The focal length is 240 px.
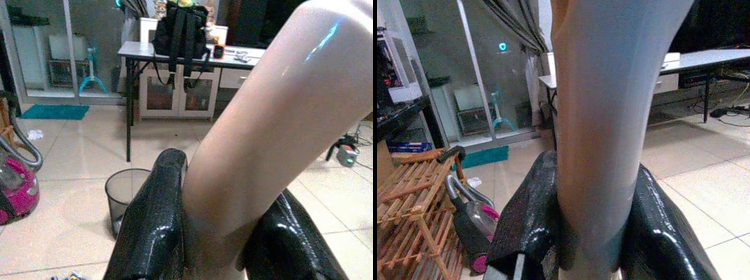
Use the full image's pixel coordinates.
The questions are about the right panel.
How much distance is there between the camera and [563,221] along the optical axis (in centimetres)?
6.2

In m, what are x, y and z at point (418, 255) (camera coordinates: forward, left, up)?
(0.806, 0.501, -0.398)

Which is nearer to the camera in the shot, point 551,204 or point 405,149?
point 551,204

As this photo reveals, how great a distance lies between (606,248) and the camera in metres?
0.064

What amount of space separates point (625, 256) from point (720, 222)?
1.261 m

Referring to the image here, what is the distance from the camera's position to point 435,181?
927 mm

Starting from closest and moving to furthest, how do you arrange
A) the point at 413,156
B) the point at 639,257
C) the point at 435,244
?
the point at 639,257, the point at 435,244, the point at 413,156

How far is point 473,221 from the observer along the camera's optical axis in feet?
3.164

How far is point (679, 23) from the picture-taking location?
55 millimetres

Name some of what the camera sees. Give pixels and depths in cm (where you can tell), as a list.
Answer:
- white table (703, 59)
- tiled floor (703, 174)
- glass door (464, 76)
- teal mat (484, 156)
- wooden slatted rack (410, 216): 74.8 cm
- pale broom handle (610, 116)

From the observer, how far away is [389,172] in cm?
106.3

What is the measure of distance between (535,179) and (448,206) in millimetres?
1110

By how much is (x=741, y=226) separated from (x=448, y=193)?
1261mm

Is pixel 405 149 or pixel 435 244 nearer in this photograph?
pixel 435 244

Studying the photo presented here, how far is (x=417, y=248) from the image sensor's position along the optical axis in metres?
0.872

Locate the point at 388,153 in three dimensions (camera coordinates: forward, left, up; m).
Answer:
(1.091, 0.816, -0.066)

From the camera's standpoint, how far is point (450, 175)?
101.8cm

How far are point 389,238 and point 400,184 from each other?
20.2cm
